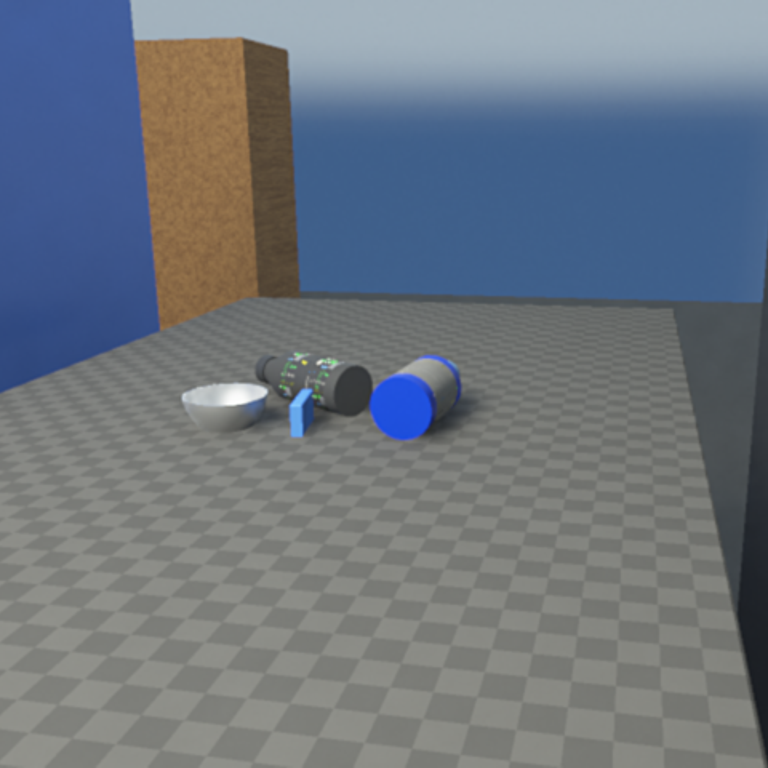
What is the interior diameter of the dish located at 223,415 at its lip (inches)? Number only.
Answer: 2.9
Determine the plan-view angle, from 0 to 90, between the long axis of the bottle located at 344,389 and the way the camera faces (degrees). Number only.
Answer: 43
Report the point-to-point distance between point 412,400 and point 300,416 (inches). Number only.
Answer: 4.0
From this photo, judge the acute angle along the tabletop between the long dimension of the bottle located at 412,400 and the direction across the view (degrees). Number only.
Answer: 68
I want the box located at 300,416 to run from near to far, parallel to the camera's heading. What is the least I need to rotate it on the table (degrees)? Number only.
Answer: 7
